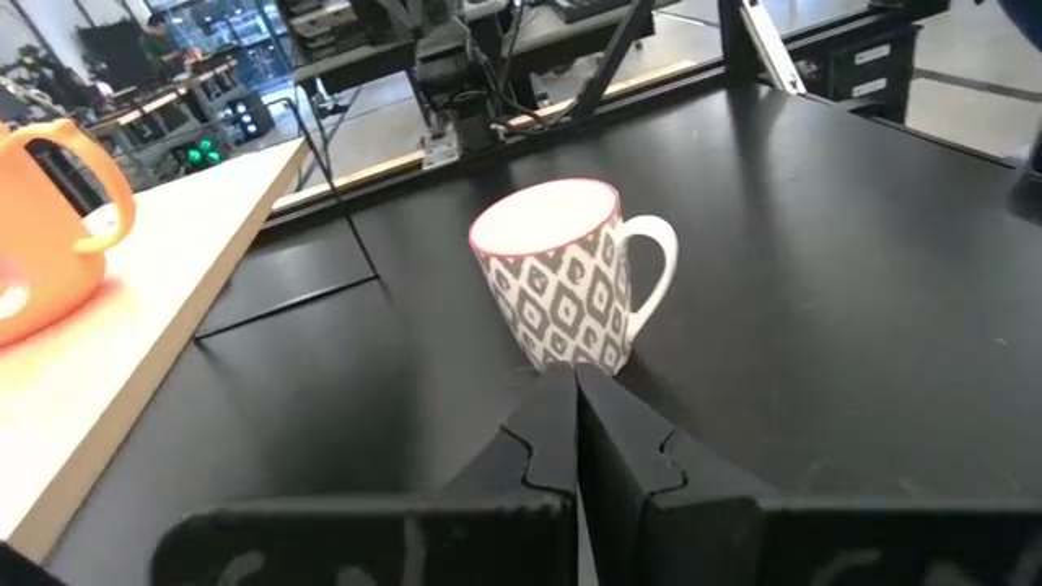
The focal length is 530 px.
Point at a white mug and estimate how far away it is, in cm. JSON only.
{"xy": [560, 293], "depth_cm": 27.2}
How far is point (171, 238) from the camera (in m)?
0.326
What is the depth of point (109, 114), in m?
3.998
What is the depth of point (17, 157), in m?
0.226
